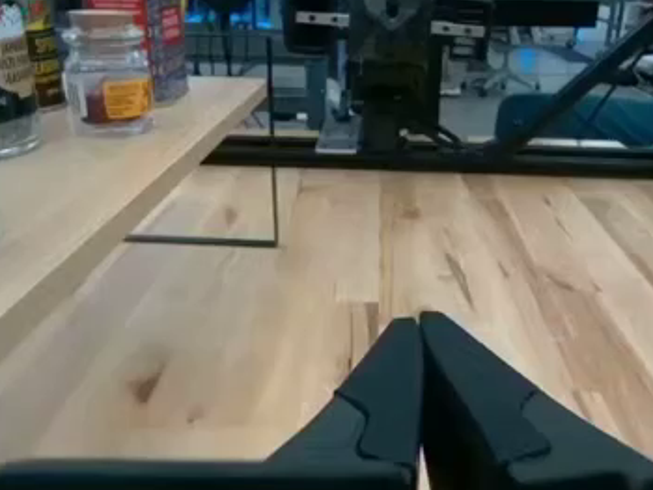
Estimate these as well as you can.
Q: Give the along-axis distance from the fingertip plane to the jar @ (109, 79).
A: 215 mm.
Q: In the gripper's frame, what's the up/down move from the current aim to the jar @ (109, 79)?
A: 27 mm up.
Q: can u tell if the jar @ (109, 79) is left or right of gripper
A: Left.
